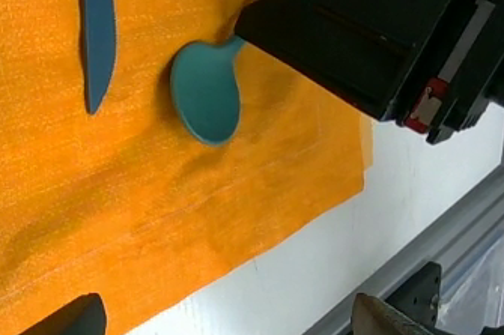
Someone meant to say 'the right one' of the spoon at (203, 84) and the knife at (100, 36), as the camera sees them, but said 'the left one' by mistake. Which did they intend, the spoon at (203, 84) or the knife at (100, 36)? the spoon
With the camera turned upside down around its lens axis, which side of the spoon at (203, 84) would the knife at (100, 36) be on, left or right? right
